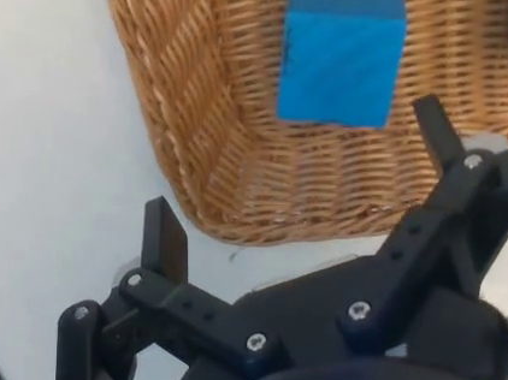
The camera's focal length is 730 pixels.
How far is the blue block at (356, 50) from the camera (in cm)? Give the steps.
True span ≈ 4.9 cm
Opposite edges: (282, 44), (401, 54)
Span in the image = √((401 - 282)² + (54 - 44)²) = 119 px
Distance = focal length · true span / span in the image = 730 · 4.9 / 119 = 30.1 cm
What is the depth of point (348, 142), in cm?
39.2
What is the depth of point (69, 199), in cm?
47.3
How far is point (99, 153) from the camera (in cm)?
44.7
